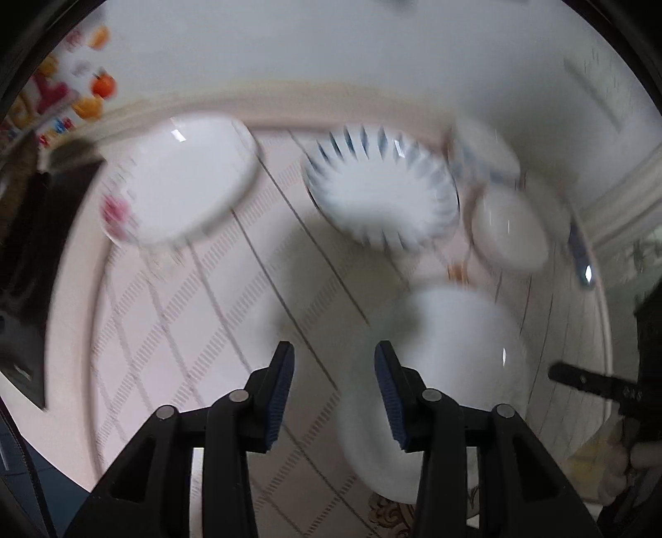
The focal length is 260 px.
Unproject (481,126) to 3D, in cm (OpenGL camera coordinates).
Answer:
(25.3, 26.3, -31.5)

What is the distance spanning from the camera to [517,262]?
243mm

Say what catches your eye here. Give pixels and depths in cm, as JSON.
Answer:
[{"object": "tabletop", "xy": [174, 331], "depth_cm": 21.5}]

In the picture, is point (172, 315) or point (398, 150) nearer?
point (172, 315)

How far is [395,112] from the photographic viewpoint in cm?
32.0

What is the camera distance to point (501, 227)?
0.819ft

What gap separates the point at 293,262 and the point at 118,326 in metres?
0.216

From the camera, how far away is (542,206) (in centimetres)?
35.6

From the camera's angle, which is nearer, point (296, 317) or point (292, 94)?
point (296, 317)

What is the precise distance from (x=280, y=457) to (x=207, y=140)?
1.330 feet

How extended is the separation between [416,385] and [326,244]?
0.206 metres

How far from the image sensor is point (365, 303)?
250 millimetres

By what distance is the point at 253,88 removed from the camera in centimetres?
27.7

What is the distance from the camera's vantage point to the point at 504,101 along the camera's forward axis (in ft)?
0.851

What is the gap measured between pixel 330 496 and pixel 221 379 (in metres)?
0.159

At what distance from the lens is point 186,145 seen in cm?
28.7

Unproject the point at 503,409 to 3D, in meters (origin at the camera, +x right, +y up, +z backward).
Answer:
(0.052, -0.039, -0.056)

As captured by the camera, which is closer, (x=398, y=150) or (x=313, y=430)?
(x=313, y=430)
